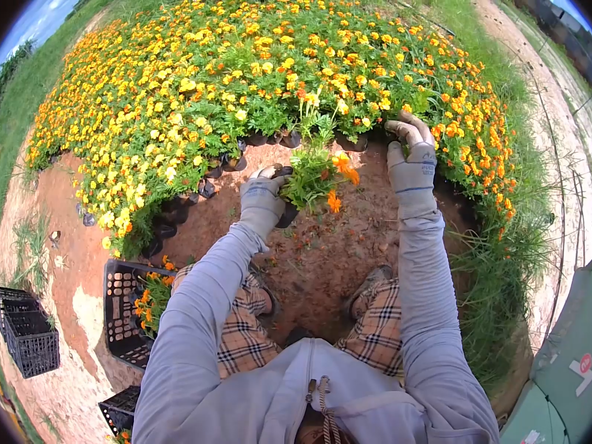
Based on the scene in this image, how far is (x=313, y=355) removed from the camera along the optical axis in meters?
0.299

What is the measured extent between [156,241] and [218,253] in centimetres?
65.6

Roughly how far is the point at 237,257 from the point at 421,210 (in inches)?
11.09

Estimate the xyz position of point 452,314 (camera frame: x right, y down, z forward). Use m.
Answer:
(0.241, 0.140, 0.269)

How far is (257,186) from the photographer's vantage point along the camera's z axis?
0.405 meters

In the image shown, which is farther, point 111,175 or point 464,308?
point 464,308

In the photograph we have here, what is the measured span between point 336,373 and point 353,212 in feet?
2.206

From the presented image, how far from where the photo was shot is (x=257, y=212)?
38.5cm

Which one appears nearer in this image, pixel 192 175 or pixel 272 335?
pixel 192 175

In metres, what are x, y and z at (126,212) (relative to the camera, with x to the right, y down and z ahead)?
(-0.575, -0.035, 0.615)

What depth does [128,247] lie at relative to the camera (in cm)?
65.0

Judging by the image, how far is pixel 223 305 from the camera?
0.324 metres

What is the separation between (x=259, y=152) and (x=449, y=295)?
848mm

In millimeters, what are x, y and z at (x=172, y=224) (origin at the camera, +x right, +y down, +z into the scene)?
(-512, 6, 849)

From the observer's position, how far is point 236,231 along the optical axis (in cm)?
37.2

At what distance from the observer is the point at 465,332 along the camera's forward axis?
0.685m

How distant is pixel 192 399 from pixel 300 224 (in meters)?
0.727

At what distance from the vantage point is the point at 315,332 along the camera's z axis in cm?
77.3

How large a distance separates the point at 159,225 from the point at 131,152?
1.080ft

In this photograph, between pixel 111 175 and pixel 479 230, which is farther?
pixel 479 230

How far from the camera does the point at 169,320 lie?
0.863ft
